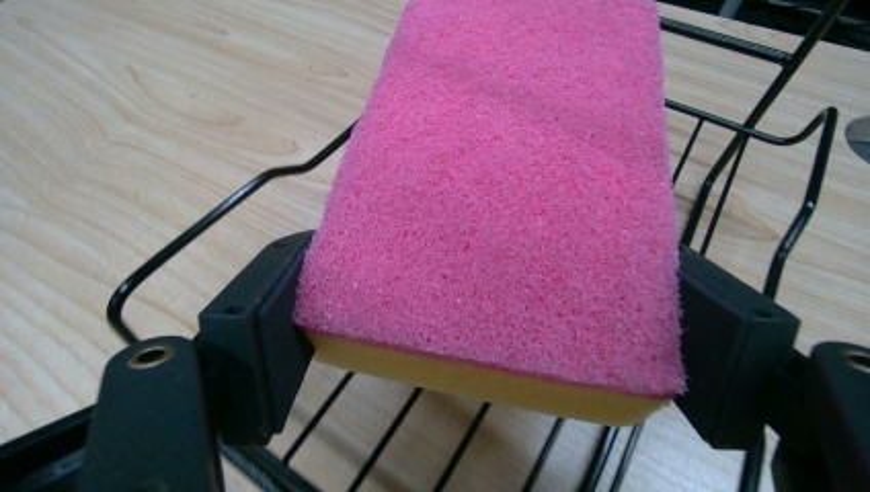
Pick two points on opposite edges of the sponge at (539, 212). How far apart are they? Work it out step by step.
Physical size ≈ 6.8 cm
Edge pixels: (325, 212), (674, 212)
Apparent size = 674 - 325 = 349 px
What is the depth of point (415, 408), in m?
0.151
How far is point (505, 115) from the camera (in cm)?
9.6
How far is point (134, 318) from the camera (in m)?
0.172
